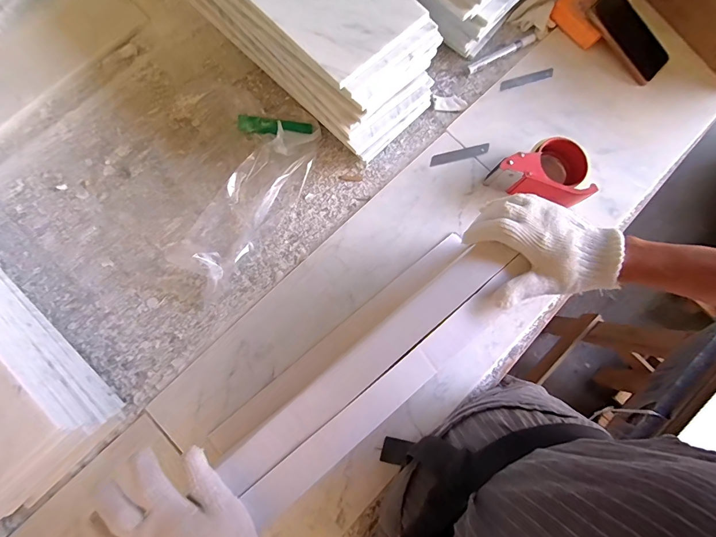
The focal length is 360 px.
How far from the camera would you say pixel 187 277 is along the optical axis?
54.5 centimetres

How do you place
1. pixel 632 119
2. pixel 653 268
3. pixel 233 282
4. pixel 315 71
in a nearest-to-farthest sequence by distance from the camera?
pixel 653 268 < pixel 315 71 < pixel 233 282 < pixel 632 119

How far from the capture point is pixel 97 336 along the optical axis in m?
0.526

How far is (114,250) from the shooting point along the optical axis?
1.804 ft

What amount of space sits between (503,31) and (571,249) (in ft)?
1.631

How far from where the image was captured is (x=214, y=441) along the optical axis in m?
0.489

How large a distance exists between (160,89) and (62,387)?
47.2cm

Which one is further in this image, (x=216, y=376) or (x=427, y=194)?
(x=427, y=194)

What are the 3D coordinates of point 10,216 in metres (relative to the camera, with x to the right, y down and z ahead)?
(-0.528, -0.079, 0.554)

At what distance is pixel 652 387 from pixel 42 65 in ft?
4.245

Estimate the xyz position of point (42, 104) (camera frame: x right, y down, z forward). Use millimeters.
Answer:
(-517, -268, 597)

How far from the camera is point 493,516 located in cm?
27.0

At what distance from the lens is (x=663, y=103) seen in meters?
0.610

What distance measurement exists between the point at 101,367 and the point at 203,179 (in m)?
0.311

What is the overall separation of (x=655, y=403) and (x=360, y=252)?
63.9 cm

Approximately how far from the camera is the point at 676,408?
0.675 metres

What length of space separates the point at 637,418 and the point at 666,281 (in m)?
0.515

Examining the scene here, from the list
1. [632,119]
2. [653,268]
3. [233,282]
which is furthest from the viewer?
[632,119]

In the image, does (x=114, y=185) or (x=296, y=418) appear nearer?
(x=296, y=418)

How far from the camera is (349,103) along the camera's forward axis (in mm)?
469

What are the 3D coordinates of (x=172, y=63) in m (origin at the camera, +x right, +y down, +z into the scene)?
(-0.314, -0.347, 0.617)

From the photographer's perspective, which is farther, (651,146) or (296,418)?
(651,146)

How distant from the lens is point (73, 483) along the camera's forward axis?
48.0 centimetres
